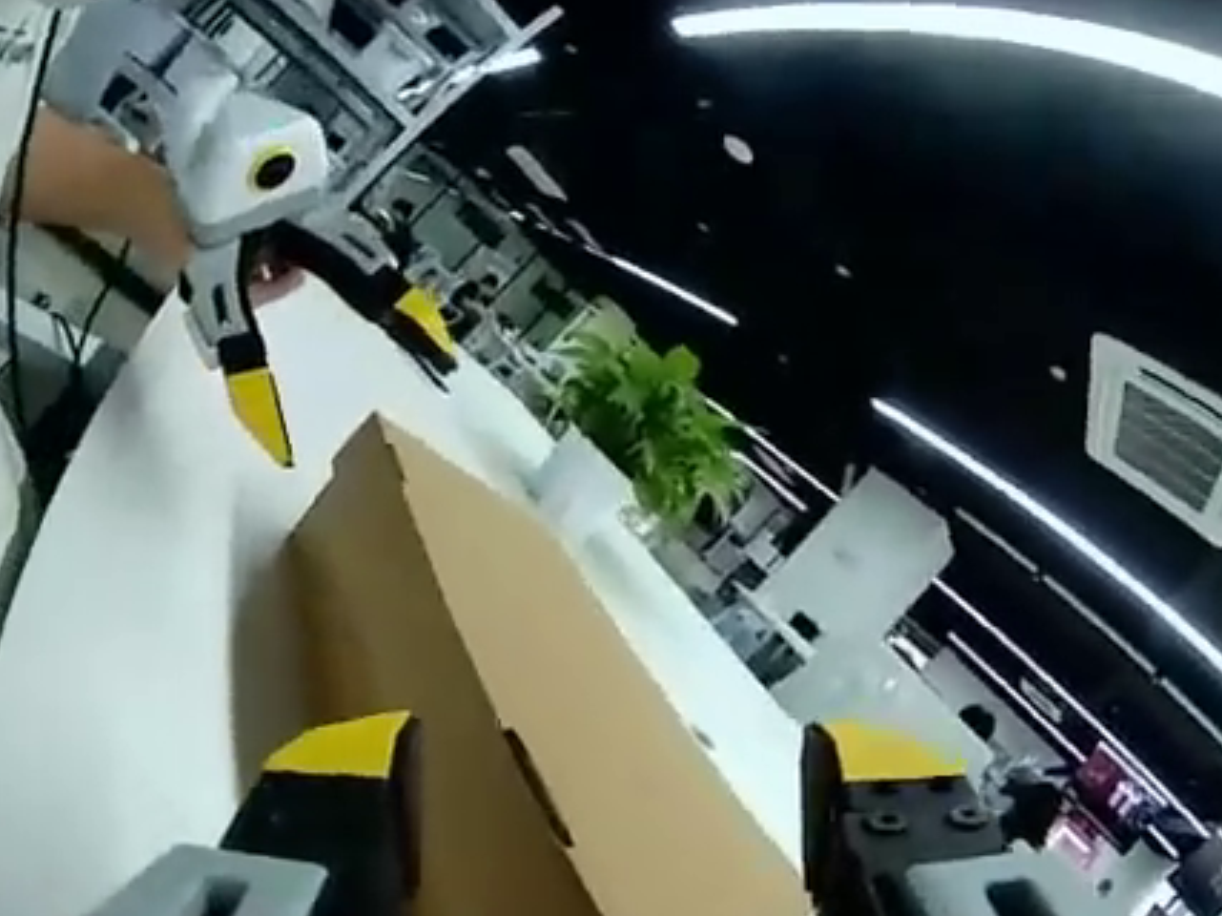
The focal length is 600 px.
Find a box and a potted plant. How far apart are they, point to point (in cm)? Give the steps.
Box: at (605, 880), depth ≈ 12.6 cm
Potted plant: at (642, 442), depth ≈ 87.6 cm
Difference in the image plane ≈ 14.5 cm
Depth difference = 87.6 - 12.6 = 75.0 cm
Distance = √(difference in the image plane² + depth difference²) = √(14.5² + 75.0²) = 76.4 cm
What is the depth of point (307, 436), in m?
0.46
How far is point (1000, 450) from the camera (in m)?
3.34
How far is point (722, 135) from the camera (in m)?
3.22
